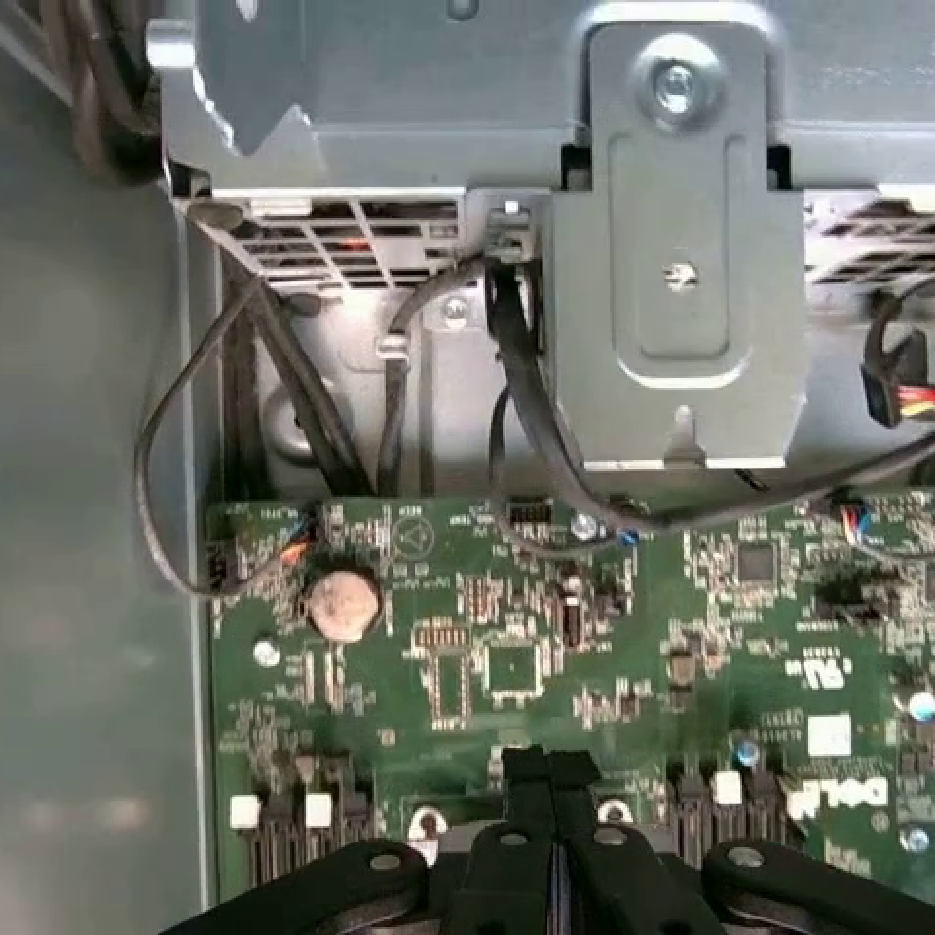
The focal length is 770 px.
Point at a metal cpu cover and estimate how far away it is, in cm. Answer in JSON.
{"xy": [684, 341], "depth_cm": 14.6}
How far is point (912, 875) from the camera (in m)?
0.24
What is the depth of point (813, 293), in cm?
23.9
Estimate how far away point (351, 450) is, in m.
0.24
